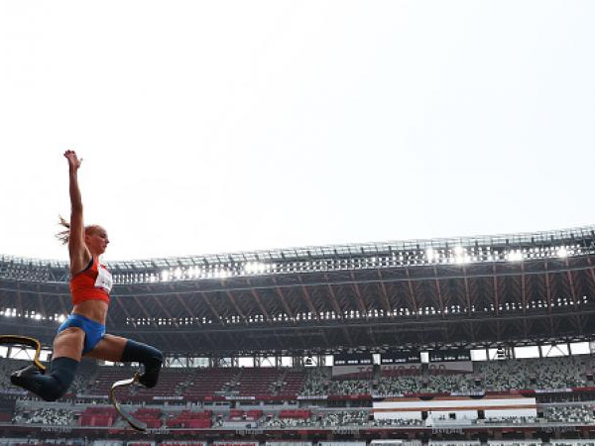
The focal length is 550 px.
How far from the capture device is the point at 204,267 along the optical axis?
4685 cm

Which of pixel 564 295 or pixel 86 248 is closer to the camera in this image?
pixel 86 248

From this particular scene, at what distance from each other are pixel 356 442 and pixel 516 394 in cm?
1409

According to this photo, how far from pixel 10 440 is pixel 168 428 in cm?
1394

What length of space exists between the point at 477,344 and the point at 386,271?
56.7ft

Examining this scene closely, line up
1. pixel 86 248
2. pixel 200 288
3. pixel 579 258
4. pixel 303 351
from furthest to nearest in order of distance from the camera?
pixel 303 351, pixel 200 288, pixel 579 258, pixel 86 248

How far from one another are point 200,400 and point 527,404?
1160 inches

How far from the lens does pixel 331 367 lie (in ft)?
186

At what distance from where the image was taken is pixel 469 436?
148ft

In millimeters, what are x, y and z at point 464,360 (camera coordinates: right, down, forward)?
(15794, 13008, 52789)

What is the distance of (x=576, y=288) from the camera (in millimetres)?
44596

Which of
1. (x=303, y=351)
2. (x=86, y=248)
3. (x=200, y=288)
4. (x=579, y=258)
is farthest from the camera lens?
(x=303, y=351)

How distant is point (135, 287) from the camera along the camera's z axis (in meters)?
48.7

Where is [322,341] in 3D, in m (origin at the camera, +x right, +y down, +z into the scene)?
(2.52, 11.90, 55.53)

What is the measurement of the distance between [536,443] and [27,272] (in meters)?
44.8

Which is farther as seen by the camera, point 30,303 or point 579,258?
point 30,303

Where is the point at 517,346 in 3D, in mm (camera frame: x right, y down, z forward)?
(21100, 11883, 53787)

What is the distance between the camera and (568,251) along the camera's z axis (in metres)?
41.1

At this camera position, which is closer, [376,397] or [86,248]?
[86,248]

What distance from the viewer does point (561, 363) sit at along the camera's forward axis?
170 ft

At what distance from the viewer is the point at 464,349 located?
53.6 m

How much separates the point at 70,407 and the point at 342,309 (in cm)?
2799

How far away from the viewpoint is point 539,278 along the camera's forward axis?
4404 centimetres
